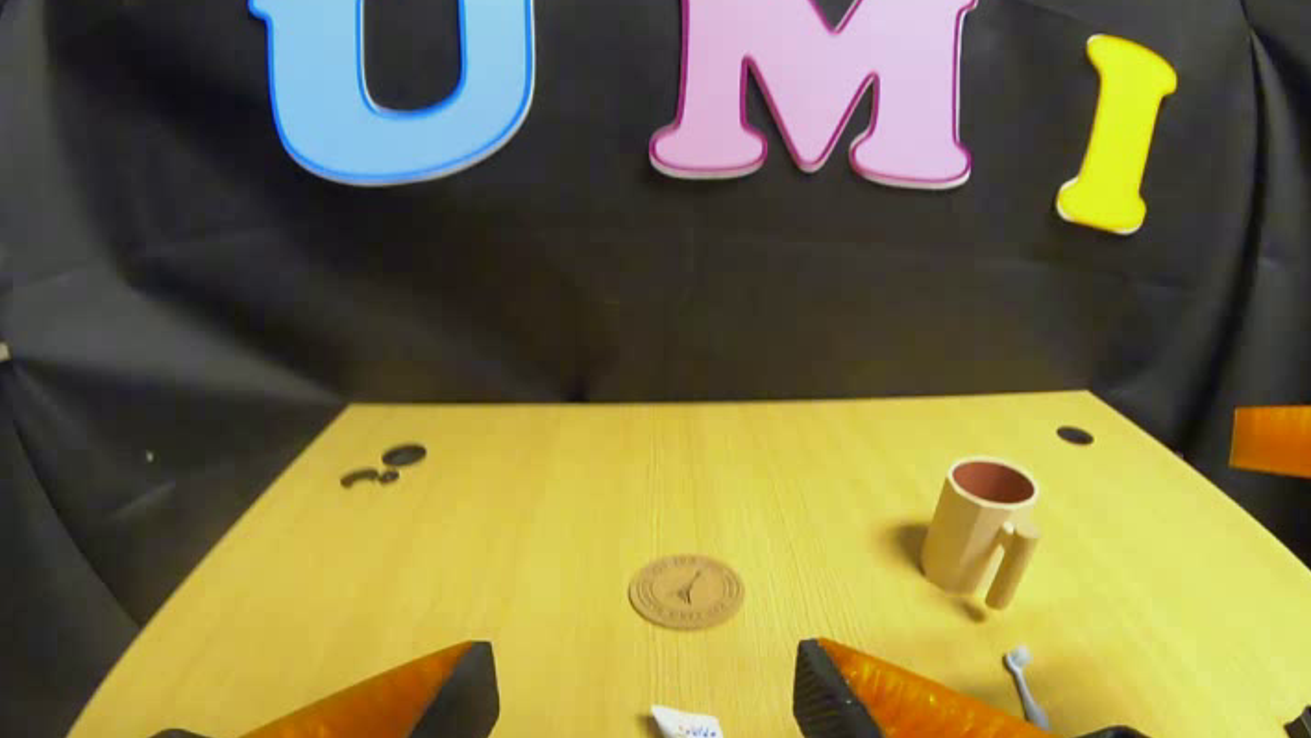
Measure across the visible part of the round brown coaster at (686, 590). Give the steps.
True size ~ 9.3 cm
Opposite edges: (627, 592), (746, 592)
Size in pixels = 746 - 627 = 119 px
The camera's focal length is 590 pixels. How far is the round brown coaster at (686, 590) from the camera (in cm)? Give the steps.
Depth = focal length * true size / size in pixels = 590 * 9.3 / 119 = 46.1 cm
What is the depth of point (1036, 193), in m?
0.556
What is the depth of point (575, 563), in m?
0.470
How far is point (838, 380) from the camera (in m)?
0.718
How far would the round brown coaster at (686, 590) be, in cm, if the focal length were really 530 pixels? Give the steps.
Depth = focal length * true size / size in pixels = 530 * 9.3 / 119 = 41.4 cm
